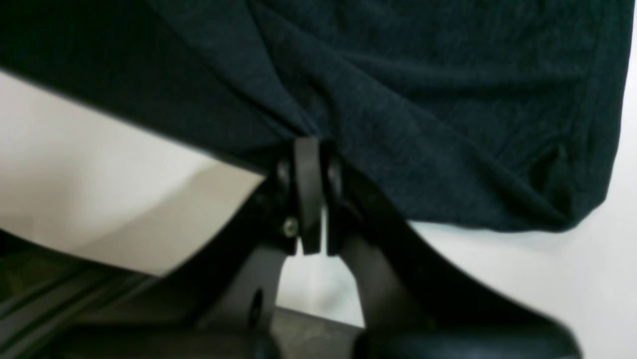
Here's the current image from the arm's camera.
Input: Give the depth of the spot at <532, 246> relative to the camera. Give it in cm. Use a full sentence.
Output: The spot at <532, 246> appears at a camera distance of 14.8 cm.
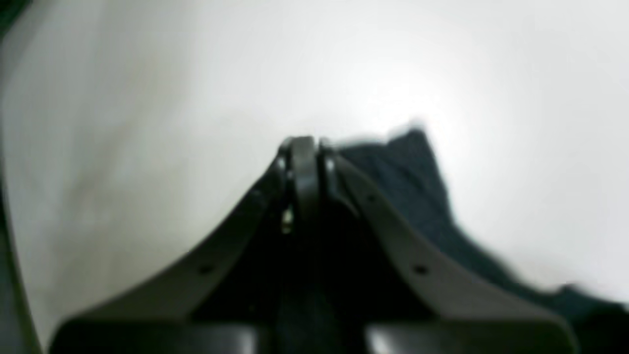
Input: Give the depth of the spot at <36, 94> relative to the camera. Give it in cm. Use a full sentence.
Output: The spot at <36, 94> appears at a camera distance of 24.7 cm.
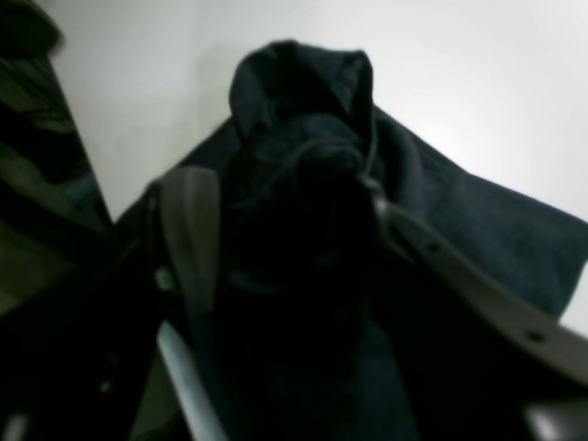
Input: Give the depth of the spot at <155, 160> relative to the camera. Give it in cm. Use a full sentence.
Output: The spot at <155, 160> appears at a camera distance of 22.4 cm.
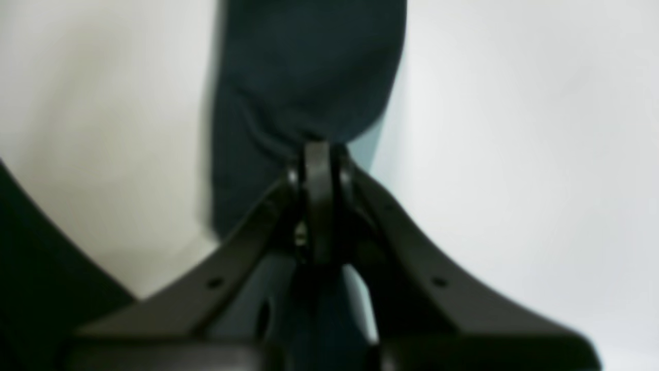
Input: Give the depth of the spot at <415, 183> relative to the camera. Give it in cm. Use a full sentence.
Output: The spot at <415, 183> appears at a camera distance of 16.8 cm.
